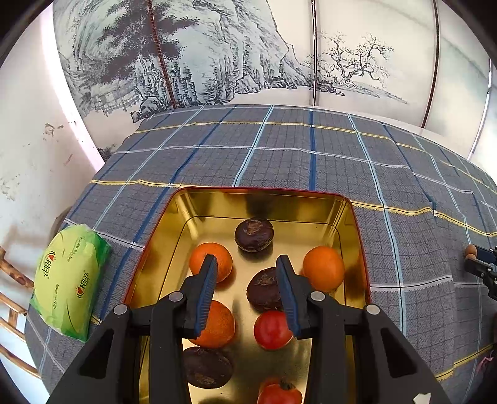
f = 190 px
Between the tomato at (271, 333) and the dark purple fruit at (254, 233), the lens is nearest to the tomato.
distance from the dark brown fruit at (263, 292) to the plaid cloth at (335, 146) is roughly 289 millimetres
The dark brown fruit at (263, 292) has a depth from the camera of 134 millimetres.
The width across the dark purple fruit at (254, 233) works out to 37 millimetres.
